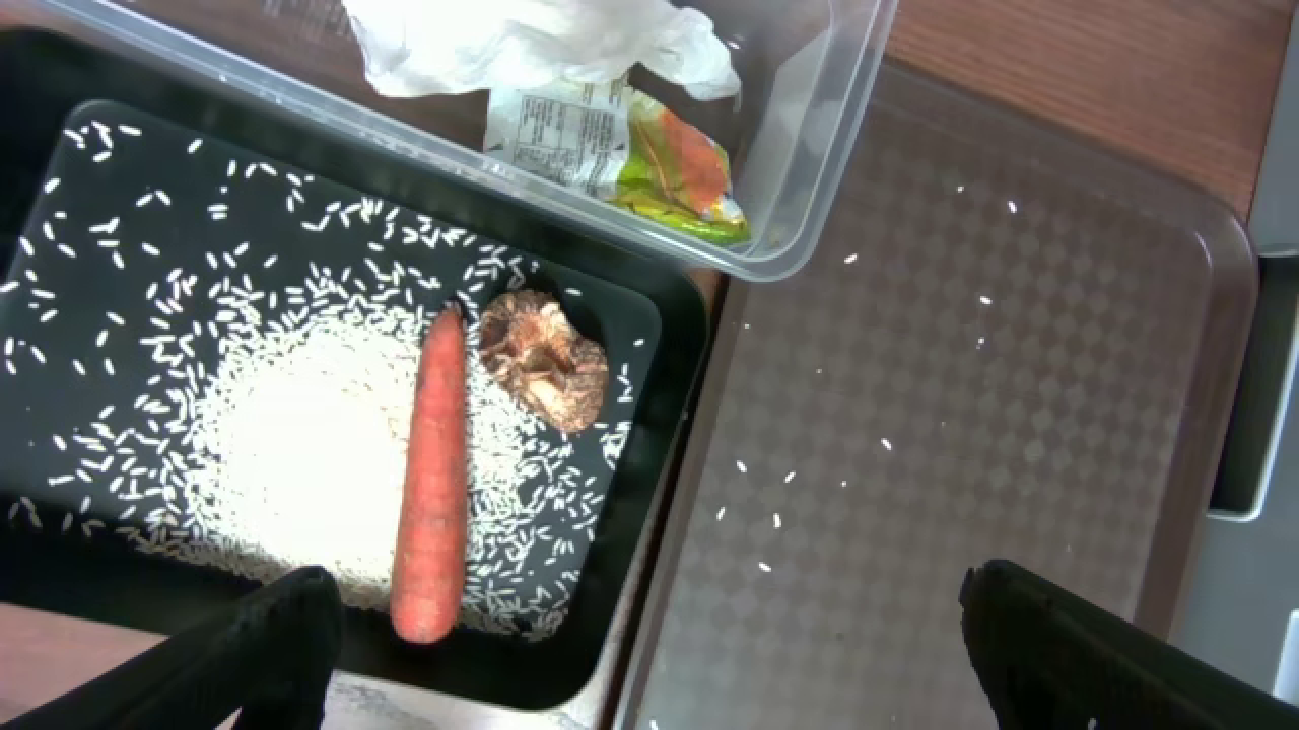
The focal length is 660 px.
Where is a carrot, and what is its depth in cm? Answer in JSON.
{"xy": [435, 499], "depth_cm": 26.2}
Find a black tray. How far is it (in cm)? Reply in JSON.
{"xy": [114, 587], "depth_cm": 24.7}
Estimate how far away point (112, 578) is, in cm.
25.1
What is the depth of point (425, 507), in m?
0.26
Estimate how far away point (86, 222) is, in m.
0.25
